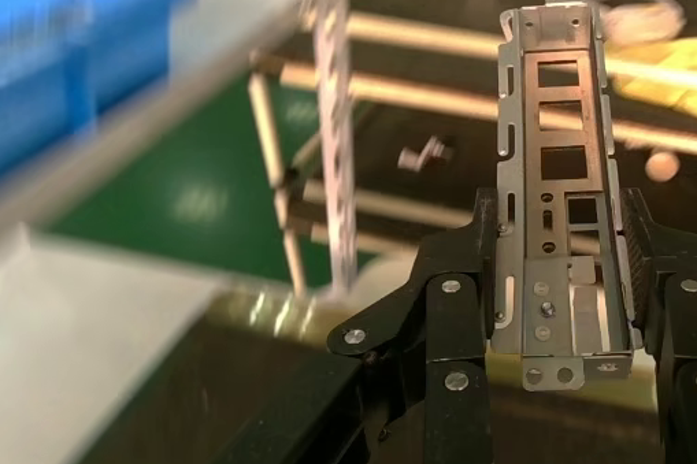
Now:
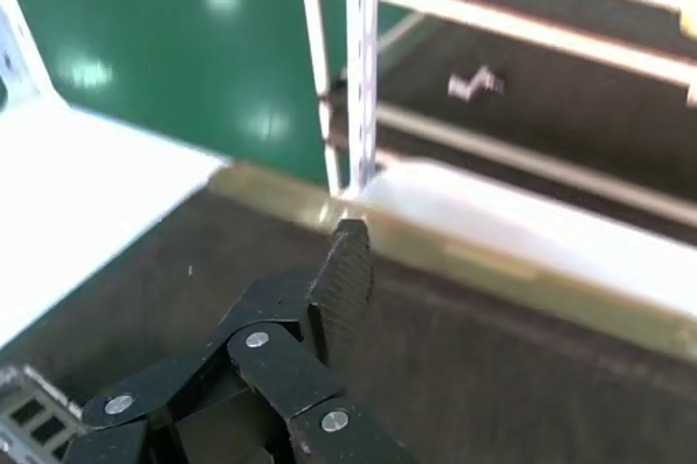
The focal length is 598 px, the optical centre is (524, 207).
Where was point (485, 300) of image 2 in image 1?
[488, 388]
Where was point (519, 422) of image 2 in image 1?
out of view
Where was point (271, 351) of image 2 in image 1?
on the gripper
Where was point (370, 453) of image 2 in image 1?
on the gripper
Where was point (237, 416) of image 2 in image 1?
on the gripper
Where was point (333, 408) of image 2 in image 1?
on the gripper
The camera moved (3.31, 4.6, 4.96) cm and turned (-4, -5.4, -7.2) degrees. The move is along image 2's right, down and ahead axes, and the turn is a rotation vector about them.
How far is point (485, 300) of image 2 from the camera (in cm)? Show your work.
Same point in image 1: (488, 388)
Lens distortion: small
With the camera's turn undone = (488, 388) rotated by (4, 5.4, 7.2) degrees = (525, 341)
Disparity in y = 341 − 300 = 41 px
Pixels from centre = 341 − 207 = 134 px
Depth = (focal length × move down − pixels from centre × move ahead) ÷ disparity = (598 × 4.6 − 134 × 4.96) ÷ 41 = (2750.8 − 664.64) ÷ 41 = 2086.16 ÷ 41 = 50.9 cm
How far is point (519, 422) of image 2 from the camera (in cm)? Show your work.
Same point in image 1: out of view, so can't triangulate
Depth by eye ≈ 43.7 cm
